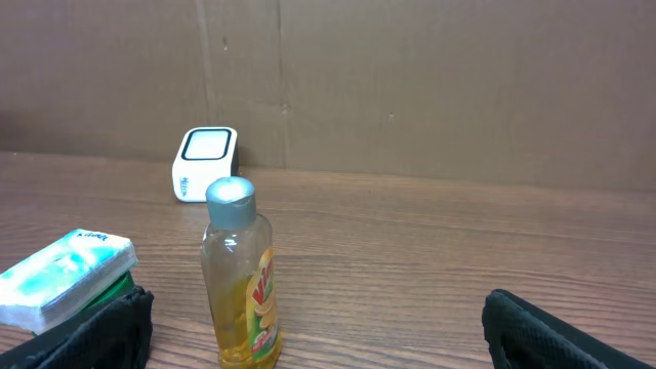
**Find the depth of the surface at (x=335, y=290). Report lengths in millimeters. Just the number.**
354

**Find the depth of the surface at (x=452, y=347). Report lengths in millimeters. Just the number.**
290

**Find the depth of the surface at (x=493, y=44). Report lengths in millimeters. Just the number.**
513

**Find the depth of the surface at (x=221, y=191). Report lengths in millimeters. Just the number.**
208

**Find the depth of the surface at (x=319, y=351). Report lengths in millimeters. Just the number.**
287

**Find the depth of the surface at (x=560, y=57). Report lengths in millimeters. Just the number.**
506

